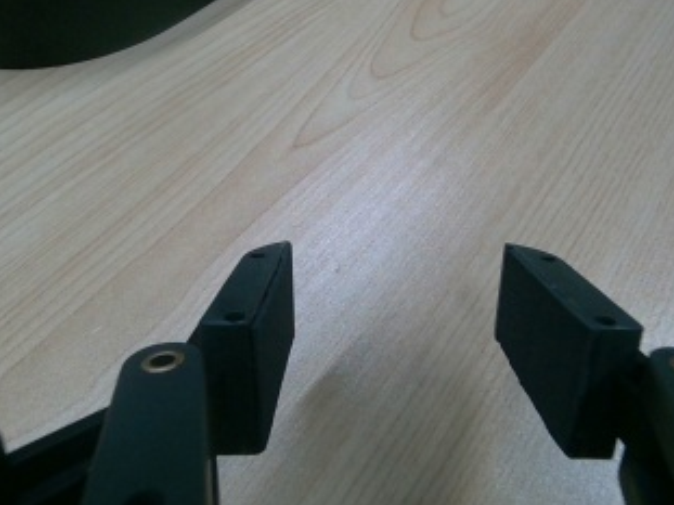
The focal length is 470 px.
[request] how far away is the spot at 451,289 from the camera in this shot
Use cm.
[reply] Close to 13 centimeters.
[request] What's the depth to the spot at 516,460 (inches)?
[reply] About 4 inches.
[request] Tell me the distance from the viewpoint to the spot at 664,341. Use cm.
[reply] 12 centimeters.
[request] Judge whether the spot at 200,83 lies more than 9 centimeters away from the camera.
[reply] Yes
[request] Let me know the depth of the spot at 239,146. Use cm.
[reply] 17 centimeters.
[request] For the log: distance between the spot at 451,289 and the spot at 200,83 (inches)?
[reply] Straight line: 5 inches.
